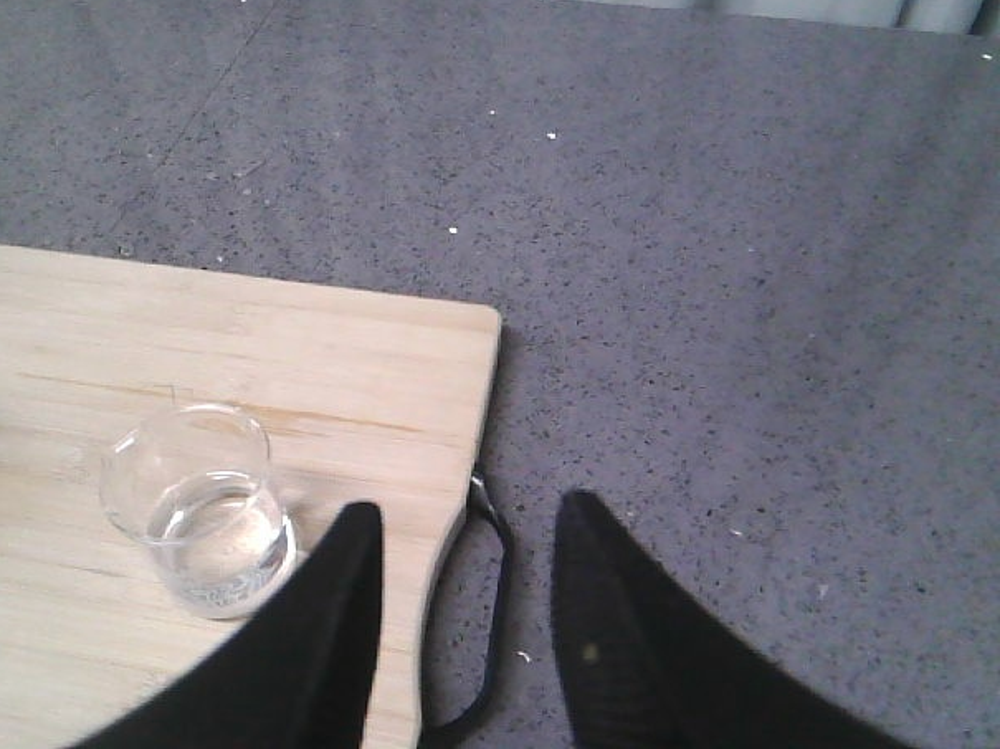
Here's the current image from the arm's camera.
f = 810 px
Measure the gap from the fingertips to the black loop handle at x=478, y=617.
a: 35.7 centimetres
b: 69.2 centimetres
c: 18.4 centimetres
=> c
